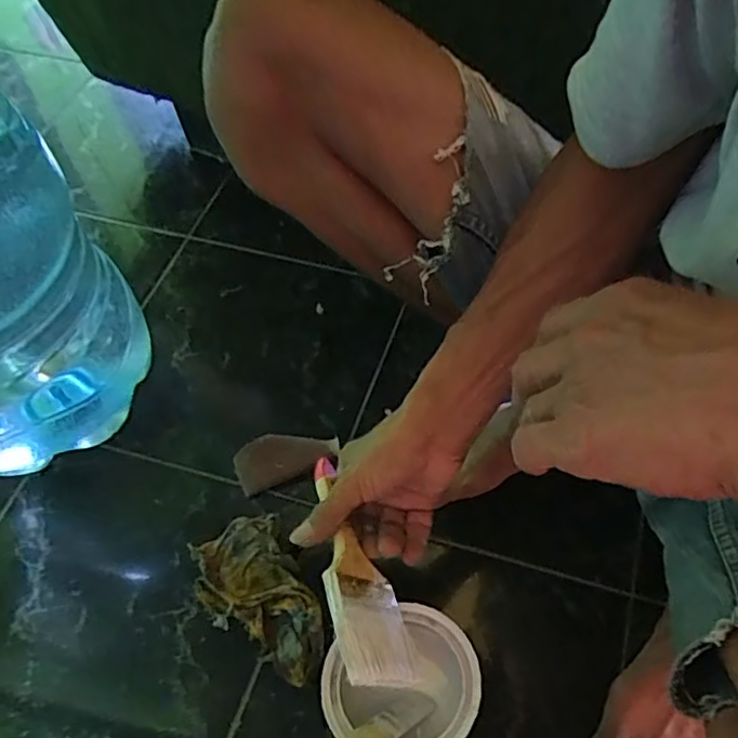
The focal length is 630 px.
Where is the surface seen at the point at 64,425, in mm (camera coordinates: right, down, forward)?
(-283, 56, 607)

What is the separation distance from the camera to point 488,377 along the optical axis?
0.406m

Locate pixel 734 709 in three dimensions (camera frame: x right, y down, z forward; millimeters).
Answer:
(172, 160, 269)

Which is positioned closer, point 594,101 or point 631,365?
point 631,365

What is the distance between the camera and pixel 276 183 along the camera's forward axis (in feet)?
1.390

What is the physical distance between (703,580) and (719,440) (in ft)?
0.685

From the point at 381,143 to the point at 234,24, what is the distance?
0.320ft

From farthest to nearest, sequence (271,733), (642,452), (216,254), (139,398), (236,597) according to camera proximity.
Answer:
(216,254), (139,398), (236,597), (271,733), (642,452)

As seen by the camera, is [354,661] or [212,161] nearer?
[354,661]

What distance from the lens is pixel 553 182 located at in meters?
0.395

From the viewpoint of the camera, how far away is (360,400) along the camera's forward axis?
0.686 meters

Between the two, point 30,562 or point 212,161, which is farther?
point 212,161

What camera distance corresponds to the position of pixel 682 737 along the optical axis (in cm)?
44.3

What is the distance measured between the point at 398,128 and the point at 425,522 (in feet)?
0.865

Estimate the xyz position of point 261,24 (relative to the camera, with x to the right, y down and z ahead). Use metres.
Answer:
(-0.055, -0.179, 0.358)

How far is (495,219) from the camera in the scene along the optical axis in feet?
1.379

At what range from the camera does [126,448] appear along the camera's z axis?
2.179ft

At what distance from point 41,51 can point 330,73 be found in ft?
3.382

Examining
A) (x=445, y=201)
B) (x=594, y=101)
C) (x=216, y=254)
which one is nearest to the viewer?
(x=594, y=101)

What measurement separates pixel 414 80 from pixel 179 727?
51.9 centimetres

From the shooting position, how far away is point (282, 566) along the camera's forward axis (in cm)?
55.0

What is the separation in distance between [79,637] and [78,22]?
0.648 meters

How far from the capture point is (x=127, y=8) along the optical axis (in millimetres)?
687
